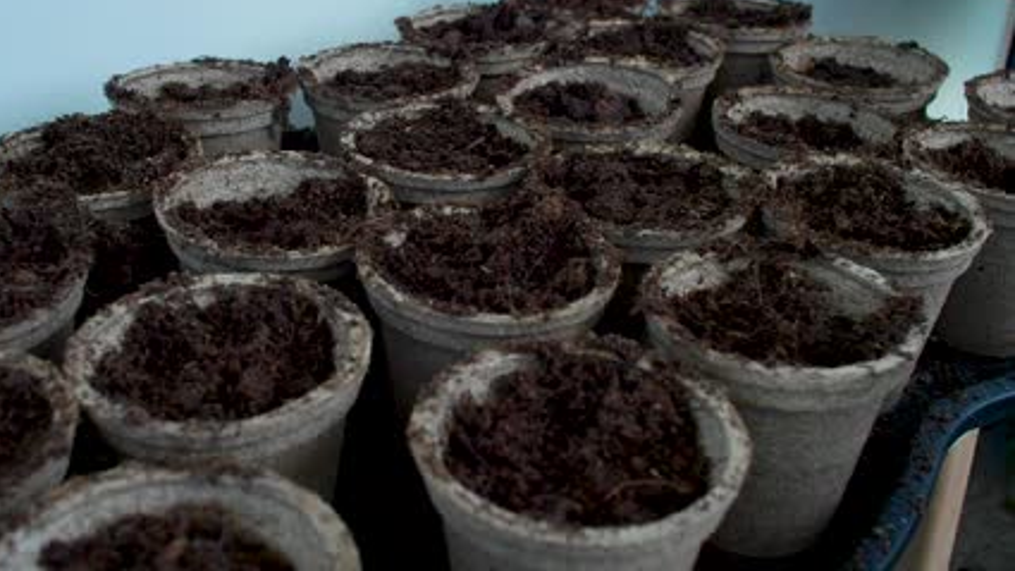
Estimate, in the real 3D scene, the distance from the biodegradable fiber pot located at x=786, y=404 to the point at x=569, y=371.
6 cm
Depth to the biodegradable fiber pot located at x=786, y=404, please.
40 cm
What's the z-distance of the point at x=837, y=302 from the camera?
45 cm
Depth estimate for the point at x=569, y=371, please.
40 cm
